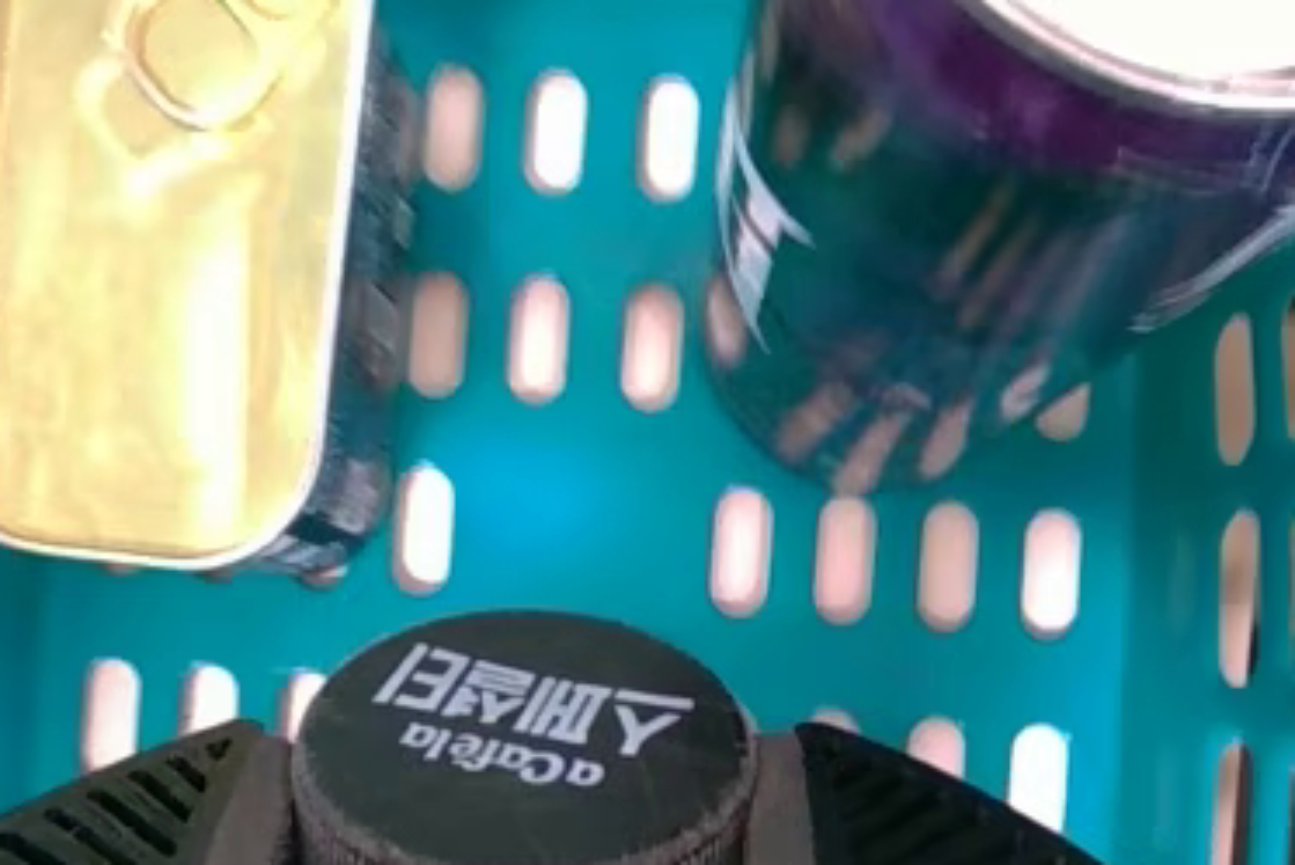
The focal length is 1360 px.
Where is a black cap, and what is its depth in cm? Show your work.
Pixel: (525, 783)
Edge pixels: (296, 811), (744, 811)
Span in the image = 744 - 296 = 448 px
Actual span ~ 3.5 cm
Depth = focal length * actual span / span in the image = 1360 * 3.5 / 448 = 10.6 cm
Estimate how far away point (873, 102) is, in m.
0.100
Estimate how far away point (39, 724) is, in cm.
24.0
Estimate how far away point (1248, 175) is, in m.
0.091
